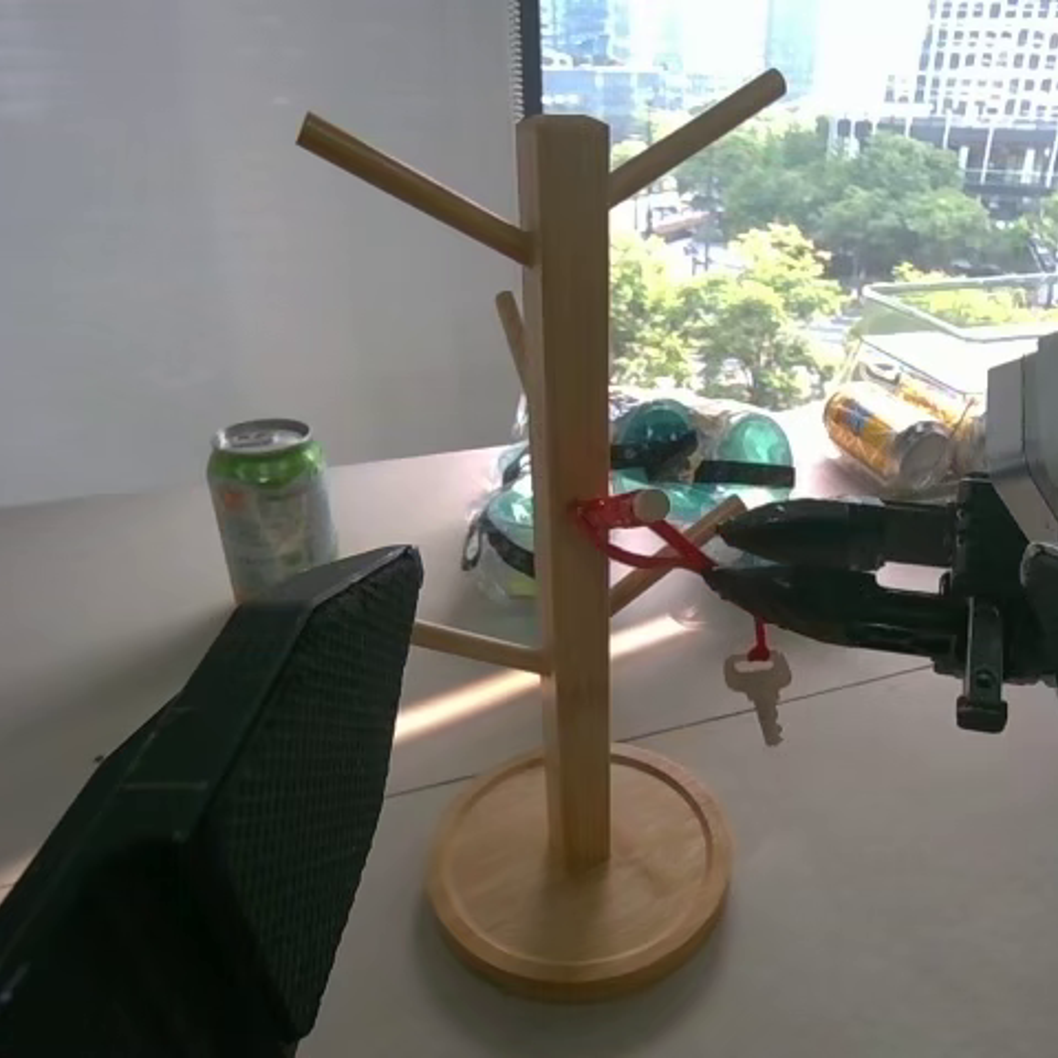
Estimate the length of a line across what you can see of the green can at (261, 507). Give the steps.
True size: about 6.0 cm
Edge pixels: (218, 517), (327, 493)
Size in pixels = sqrt((327 - 218)^2 + (517 - 493)^2) = 112 px
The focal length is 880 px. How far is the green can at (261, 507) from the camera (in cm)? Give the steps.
Depth = focal length * true size / size in pixels = 880 * 6.0 / 112 = 47.1 cm
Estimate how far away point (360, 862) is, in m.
0.08
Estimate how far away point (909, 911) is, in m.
0.32
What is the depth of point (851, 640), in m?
0.27
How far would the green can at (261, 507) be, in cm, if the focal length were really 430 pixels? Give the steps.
Depth = focal length * true size / size in pixels = 430 * 6.0 / 112 = 23.0 cm
